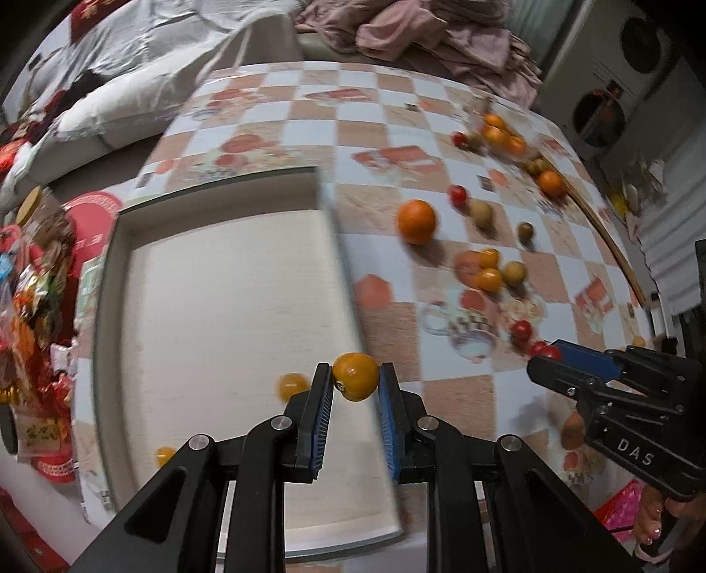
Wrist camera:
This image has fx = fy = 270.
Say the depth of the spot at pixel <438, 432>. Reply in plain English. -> Looks like 2.9 inches.
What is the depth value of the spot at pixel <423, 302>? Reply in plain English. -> Roughly 8.7 inches from the viewpoint.
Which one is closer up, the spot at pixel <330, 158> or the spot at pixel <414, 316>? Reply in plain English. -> The spot at pixel <414, 316>.
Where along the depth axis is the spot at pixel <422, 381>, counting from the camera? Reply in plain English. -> Roughly 7.8 inches.
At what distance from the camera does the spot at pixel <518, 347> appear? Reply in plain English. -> I'd estimate 8.5 inches.
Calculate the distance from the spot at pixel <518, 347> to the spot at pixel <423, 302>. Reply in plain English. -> Roughly 4.1 inches.
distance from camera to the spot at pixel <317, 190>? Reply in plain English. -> It's about 9.3 inches away.
